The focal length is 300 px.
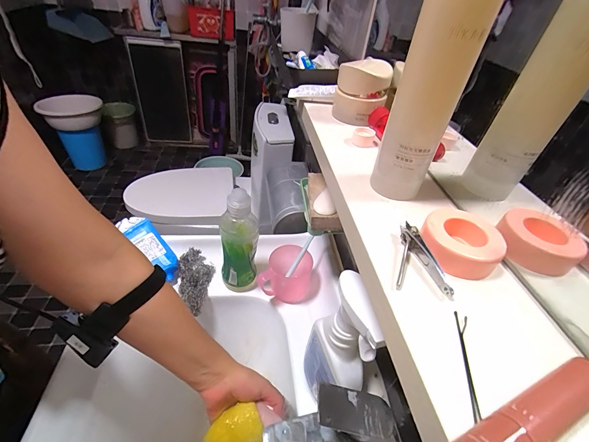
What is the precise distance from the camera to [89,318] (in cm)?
33.7

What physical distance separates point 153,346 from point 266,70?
1832mm

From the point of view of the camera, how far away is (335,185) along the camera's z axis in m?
0.27

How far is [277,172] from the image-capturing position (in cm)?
88.9

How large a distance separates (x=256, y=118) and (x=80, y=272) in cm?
95.5

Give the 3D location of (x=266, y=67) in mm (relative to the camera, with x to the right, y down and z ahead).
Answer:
(-176, -953, 1835)

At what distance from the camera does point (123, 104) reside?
2.27 metres

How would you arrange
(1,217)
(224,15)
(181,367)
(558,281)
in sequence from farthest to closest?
(224,15)
(181,367)
(1,217)
(558,281)

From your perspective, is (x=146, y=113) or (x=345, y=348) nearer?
(x=345, y=348)

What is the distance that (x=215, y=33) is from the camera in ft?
6.61

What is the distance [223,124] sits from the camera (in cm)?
240.4

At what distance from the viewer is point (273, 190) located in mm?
844

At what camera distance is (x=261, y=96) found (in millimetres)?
2154

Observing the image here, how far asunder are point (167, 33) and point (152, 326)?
2.24 metres

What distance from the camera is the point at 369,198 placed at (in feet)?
0.84

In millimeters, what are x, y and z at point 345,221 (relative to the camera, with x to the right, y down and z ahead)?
(43, 0, 248)

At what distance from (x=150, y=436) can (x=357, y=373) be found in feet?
1.29

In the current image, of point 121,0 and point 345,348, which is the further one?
point 121,0

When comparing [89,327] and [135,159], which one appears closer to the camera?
[89,327]

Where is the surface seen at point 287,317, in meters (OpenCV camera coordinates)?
(-0.014, 0.196, 0.599)

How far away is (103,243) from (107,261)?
0.063ft

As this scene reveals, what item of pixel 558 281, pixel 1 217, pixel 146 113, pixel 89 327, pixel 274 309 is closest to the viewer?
pixel 558 281

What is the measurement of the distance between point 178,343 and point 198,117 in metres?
2.41
